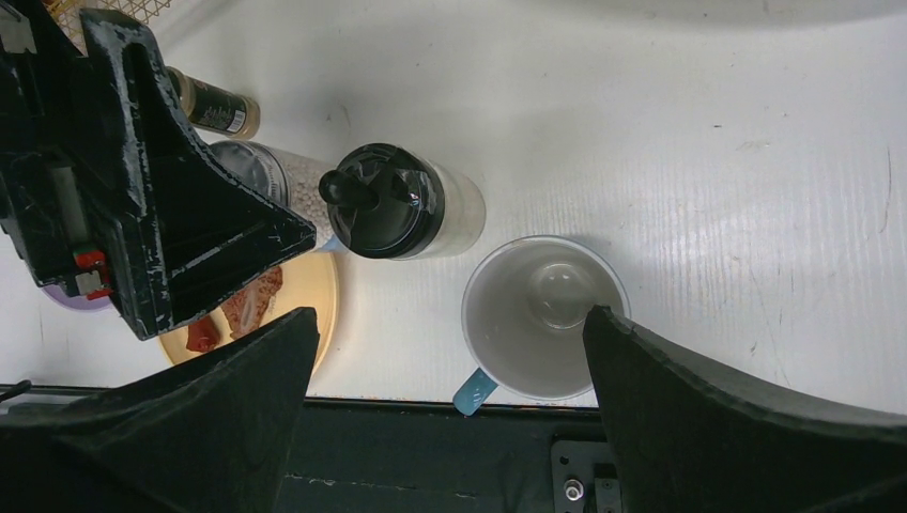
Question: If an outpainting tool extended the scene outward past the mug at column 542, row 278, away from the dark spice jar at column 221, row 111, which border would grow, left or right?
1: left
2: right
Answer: 2

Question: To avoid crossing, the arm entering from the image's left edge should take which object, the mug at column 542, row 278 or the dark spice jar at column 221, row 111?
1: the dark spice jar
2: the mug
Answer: 1

